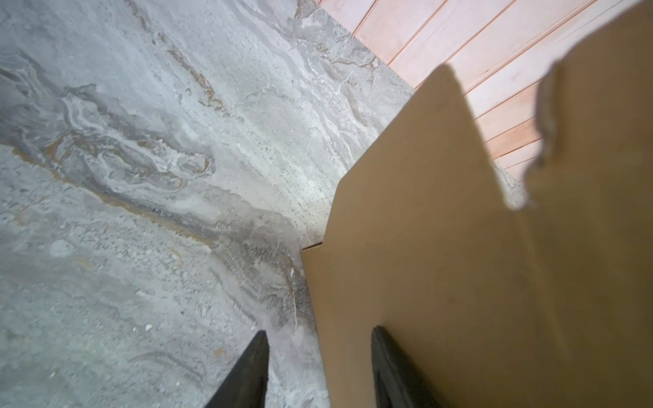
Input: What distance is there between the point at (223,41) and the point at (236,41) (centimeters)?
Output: 1.4 centimeters.
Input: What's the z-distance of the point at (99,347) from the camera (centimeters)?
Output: 14.1 centimeters.
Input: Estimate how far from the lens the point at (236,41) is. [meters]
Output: 0.245 meters.
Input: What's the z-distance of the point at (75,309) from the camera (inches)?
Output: 5.5 inches.
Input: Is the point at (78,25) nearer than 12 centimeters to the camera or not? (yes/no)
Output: No.
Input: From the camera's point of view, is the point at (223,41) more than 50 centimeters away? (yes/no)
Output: No.
